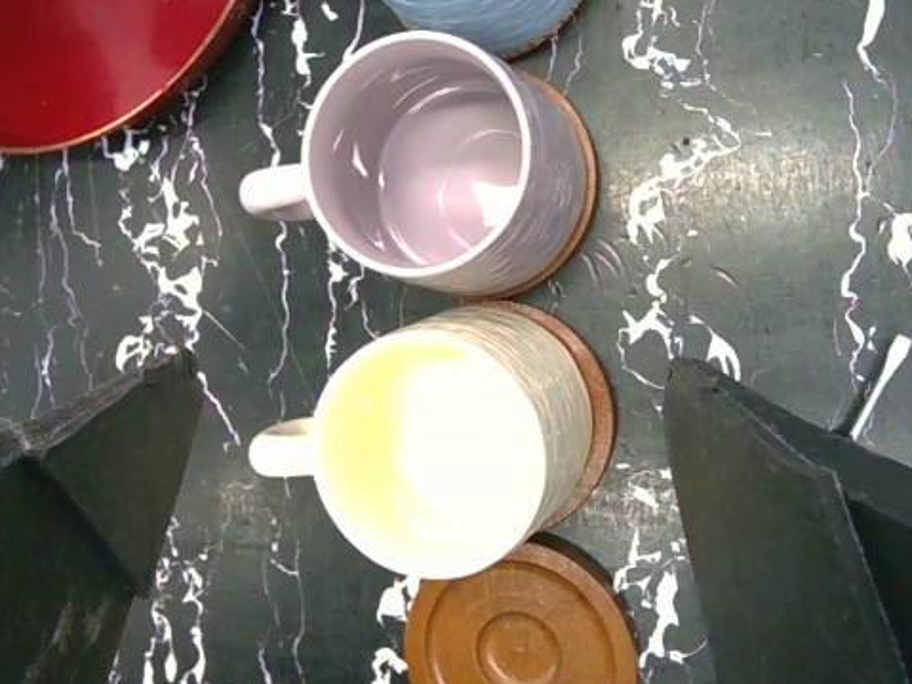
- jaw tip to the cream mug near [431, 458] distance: 18.8 centimetres
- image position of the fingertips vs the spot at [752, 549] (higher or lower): higher
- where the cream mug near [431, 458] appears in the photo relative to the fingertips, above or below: below
